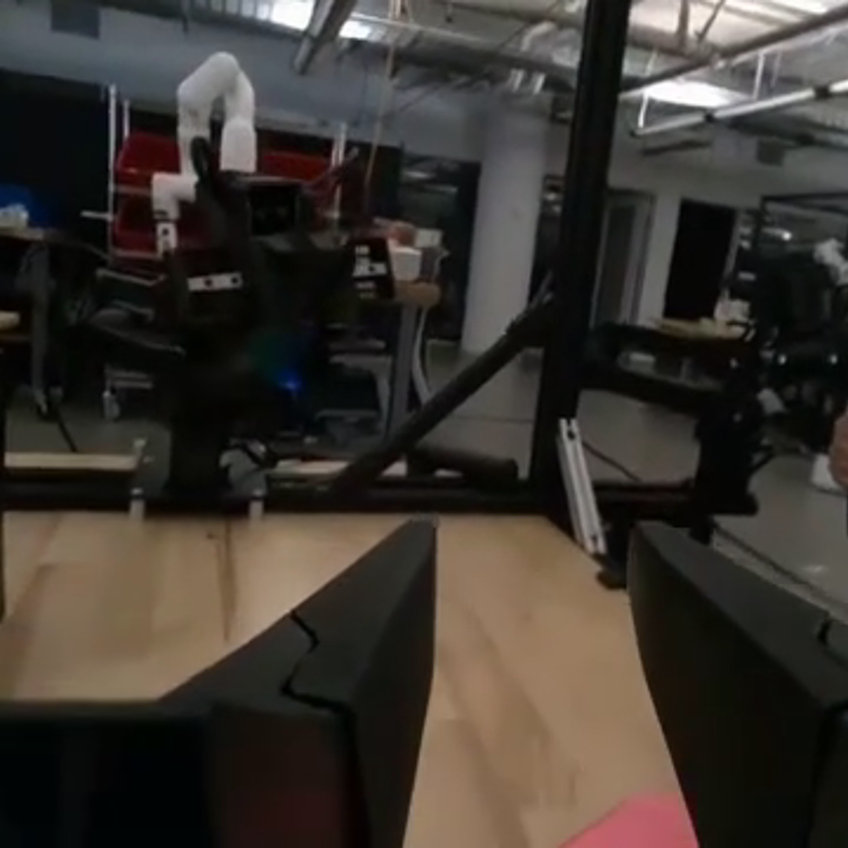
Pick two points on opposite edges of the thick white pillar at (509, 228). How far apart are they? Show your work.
Actual span ~ 41.1 cm
Edges: (475, 225), (536, 232)
Span in the image = sqrt((536 - 475)**2 + (232 - 225)**2) = 61 px
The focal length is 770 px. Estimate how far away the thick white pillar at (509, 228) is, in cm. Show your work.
Distance from the camera = focal length * actual span / span in the image = 770 * 41.1 / 61 = 518.8 cm
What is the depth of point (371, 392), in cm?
314.4
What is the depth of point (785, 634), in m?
0.07
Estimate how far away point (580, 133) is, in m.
0.78
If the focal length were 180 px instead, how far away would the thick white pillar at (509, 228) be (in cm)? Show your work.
Distance from the camera = focal length * actual span / span in the image = 180 * 41.1 / 61 = 121.3 cm
